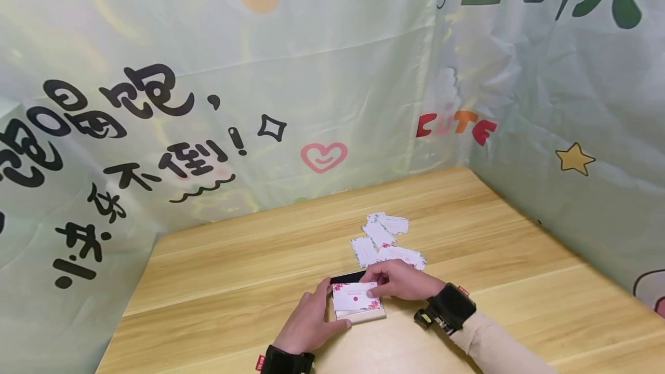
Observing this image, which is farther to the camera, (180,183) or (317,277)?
(180,183)

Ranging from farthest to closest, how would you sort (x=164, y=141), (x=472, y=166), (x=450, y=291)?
(x=472, y=166)
(x=164, y=141)
(x=450, y=291)

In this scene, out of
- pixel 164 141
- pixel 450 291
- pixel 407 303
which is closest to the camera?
pixel 450 291

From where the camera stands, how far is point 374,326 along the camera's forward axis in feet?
1.510

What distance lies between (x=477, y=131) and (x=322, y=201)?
49.7 cm

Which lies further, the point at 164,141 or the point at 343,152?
the point at 343,152

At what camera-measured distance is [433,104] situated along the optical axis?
0.617 m

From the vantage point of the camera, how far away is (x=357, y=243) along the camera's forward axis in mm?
620

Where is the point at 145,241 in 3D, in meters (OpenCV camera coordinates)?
(-0.517, 0.172, 0.687)

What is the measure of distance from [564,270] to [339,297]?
0.450 metres

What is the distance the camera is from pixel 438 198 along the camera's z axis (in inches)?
27.55

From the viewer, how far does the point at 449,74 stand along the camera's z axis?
0.585m

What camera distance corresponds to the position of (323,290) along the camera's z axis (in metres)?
0.477

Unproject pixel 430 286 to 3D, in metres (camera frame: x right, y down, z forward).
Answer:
(0.176, 0.189, 0.418)

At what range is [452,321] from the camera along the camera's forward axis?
0.382 metres

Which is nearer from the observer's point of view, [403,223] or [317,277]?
[317,277]

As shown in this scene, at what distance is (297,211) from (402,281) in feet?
1.341

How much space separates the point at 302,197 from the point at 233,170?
23.6 cm

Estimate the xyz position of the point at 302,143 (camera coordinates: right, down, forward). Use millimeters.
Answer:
(-66, -122, 617)

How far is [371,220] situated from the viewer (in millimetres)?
669

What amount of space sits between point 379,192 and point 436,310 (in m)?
0.423

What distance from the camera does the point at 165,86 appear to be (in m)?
0.457

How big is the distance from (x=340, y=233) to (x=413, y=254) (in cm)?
18.9
